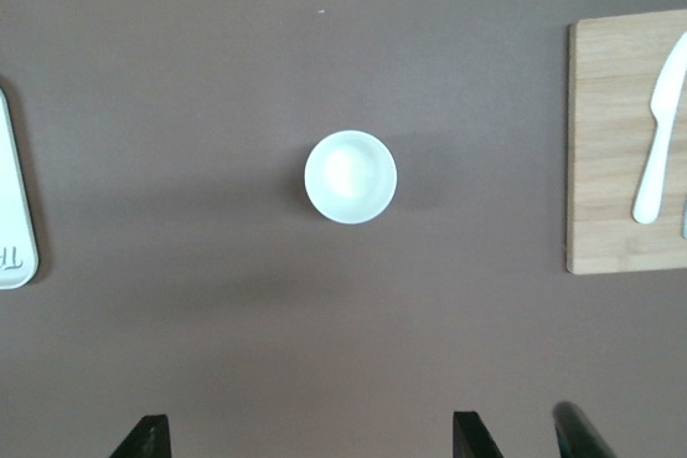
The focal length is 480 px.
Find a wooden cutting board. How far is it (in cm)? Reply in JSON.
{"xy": [619, 53], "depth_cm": 43.1}
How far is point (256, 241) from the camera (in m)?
0.49
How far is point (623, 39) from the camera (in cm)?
42.9
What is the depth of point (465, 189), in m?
0.48
